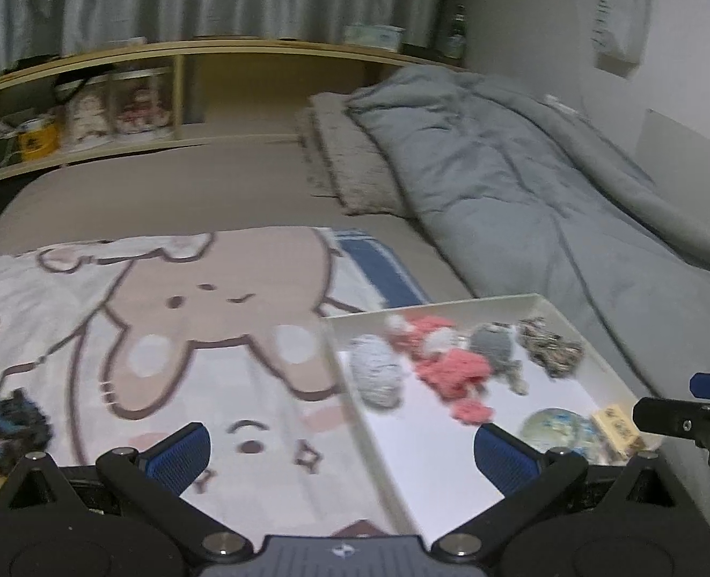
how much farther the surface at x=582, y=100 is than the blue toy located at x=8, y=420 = 715 mm
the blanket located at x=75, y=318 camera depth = 415 mm
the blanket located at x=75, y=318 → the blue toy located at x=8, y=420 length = 205 mm
